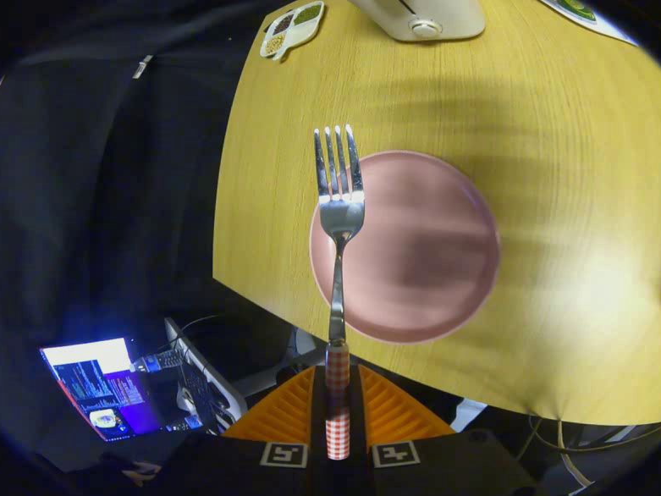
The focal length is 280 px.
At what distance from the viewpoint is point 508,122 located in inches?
7.85

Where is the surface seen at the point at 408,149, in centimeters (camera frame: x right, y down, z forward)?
(8.2, -12.3, 27.3)

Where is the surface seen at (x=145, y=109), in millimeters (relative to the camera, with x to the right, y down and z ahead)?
(-586, -511, 624)

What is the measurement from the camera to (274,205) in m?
0.412

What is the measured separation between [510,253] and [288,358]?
1.286 m

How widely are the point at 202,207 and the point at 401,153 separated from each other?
0.790 m

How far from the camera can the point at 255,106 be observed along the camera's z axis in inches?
17.60

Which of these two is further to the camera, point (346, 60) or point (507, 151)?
point (346, 60)

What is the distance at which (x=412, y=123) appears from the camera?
0.873ft

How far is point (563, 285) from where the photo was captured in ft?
0.589

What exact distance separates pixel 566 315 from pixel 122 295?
3.552 ft

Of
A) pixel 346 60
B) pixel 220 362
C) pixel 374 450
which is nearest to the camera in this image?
pixel 374 450

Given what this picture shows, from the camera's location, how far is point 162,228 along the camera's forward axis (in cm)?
79.0

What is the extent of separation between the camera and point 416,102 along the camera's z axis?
259 mm

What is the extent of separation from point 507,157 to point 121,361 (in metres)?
1.212

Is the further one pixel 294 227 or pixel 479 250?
pixel 294 227

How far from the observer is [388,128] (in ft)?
0.937
